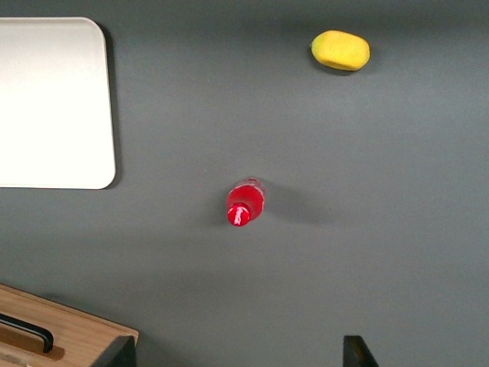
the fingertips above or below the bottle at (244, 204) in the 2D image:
Below.
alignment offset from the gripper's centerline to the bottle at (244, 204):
Left 0.7 centimetres; up 3.8 centimetres.
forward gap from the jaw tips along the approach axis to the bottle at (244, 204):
27.9 centimetres.
